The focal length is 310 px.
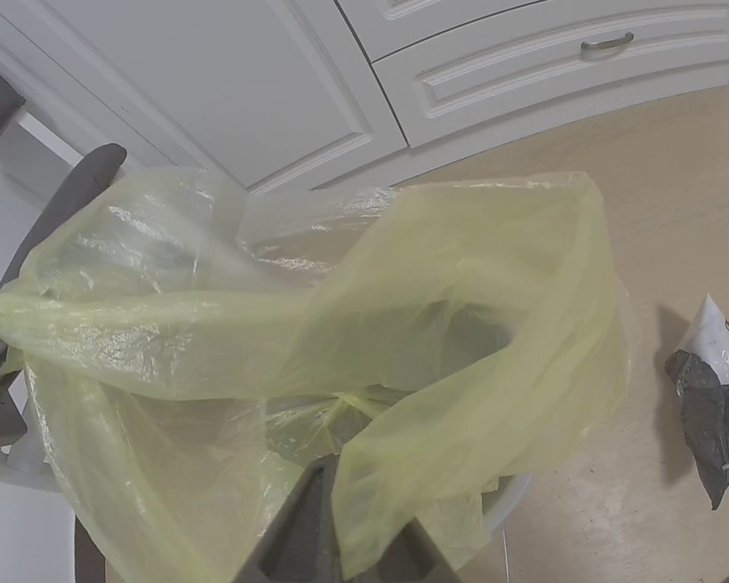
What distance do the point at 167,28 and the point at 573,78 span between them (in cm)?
65.6

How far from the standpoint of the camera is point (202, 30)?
13.11 inches

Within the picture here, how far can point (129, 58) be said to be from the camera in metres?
0.334

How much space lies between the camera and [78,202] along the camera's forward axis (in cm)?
18.4

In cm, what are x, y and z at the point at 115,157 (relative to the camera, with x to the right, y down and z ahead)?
(-20.6, -11.4, 20.5)

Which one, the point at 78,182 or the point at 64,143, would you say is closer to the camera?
the point at 78,182

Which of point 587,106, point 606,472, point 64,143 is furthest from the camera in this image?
point 587,106

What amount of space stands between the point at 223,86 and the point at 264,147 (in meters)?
0.136

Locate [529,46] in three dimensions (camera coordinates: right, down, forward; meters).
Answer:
(0.270, -0.387, 0.397)

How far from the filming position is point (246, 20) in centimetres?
33.6

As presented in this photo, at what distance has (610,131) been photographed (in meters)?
0.487

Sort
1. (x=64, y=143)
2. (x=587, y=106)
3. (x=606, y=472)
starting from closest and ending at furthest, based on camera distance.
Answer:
(x=606, y=472) < (x=64, y=143) < (x=587, y=106)

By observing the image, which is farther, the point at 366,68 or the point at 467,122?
the point at 467,122

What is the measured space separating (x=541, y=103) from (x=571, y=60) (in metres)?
0.098

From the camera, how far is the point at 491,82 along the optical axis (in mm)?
456

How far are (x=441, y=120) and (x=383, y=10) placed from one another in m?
0.214

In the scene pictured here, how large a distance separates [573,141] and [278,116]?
1.793 feet

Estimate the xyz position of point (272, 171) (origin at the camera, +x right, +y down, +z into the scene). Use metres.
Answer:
(-0.178, -0.236, 0.580)

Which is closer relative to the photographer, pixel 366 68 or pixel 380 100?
pixel 366 68

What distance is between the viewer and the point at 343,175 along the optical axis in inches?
24.32

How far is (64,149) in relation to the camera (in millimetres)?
371

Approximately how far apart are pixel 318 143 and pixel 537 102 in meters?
0.406

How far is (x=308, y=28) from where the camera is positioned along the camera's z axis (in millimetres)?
363
